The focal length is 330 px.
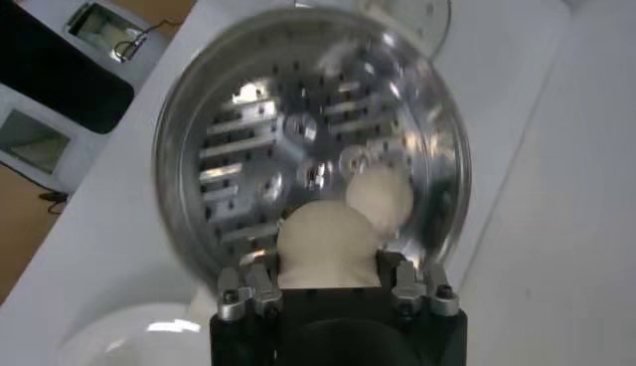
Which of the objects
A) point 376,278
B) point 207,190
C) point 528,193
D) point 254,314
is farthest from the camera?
point 528,193

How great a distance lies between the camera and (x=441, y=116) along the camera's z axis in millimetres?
334

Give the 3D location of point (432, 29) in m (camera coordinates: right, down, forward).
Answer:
(0.201, -0.285, 0.582)

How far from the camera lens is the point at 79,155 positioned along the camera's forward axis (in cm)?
91.5

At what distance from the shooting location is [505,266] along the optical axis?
1.835 feet

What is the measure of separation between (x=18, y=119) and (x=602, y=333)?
1446mm

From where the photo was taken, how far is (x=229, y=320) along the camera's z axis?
0.139 m

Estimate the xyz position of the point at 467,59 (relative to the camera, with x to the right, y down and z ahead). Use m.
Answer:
(0.268, -0.236, 0.593)

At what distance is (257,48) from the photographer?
0.336m

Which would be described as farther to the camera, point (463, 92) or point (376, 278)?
point (463, 92)

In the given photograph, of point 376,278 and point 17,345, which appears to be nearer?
point 376,278

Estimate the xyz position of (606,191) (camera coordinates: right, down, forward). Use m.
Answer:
(0.517, 0.005, 0.585)

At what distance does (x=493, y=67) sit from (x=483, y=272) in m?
0.372

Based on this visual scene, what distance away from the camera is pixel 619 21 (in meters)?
0.623

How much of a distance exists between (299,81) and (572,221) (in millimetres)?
549

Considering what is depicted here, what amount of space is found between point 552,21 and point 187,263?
77.6 centimetres

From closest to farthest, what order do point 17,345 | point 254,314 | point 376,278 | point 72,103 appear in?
1. point 254,314
2. point 376,278
3. point 17,345
4. point 72,103

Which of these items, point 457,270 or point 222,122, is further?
point 457,270

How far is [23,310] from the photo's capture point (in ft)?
1.428

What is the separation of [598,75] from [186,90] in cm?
72.6

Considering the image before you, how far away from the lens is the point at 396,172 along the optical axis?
361 millimetres

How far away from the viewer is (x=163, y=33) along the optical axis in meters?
1.013
